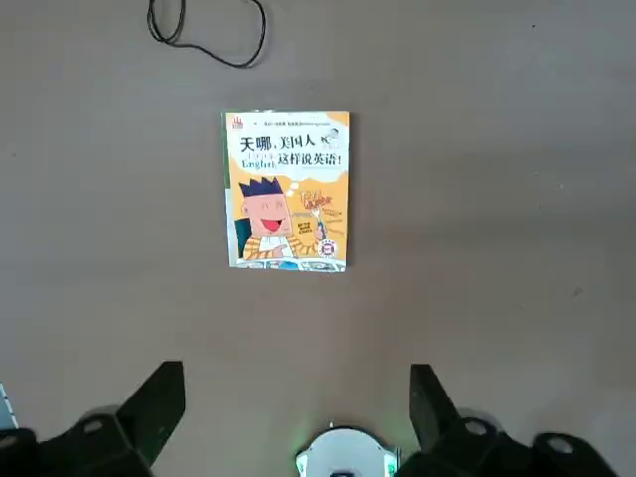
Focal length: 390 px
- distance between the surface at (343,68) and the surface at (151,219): 37.9 cm
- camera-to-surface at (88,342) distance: 70.9 cm
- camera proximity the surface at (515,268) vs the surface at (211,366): The surface at (515,268)
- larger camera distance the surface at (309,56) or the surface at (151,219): The surface at (151,219)
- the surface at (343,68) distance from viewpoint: 53.3 cm
